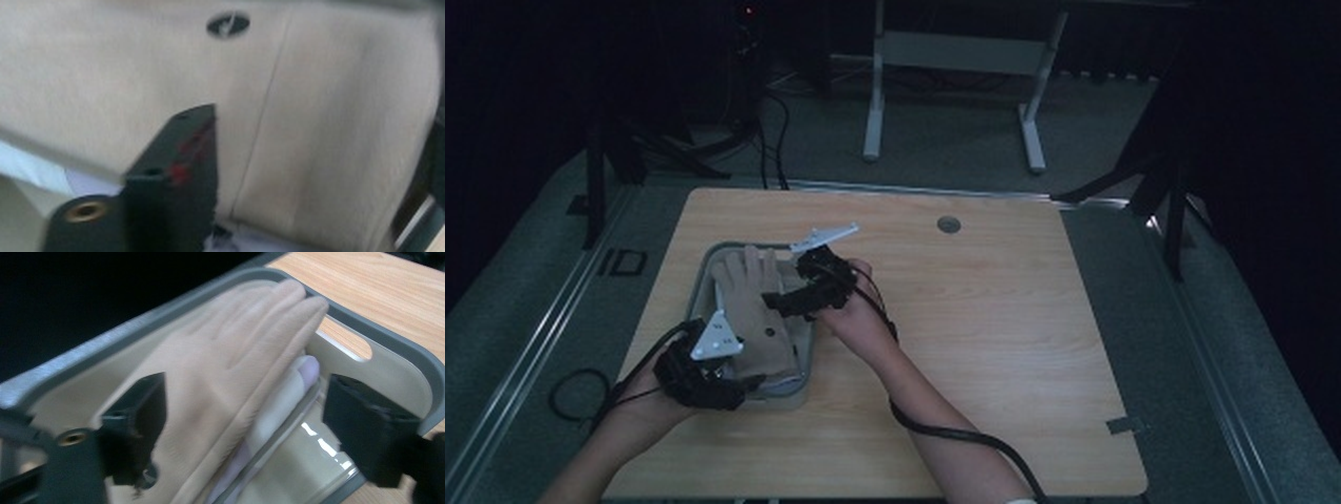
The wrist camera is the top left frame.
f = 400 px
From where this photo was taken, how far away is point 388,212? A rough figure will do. 4 inches
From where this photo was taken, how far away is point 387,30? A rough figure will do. 4 inches
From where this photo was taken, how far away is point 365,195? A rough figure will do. 4 inches
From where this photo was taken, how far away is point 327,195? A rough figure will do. 4 inches
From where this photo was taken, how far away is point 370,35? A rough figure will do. 5 inches
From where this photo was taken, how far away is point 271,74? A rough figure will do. 5 inches
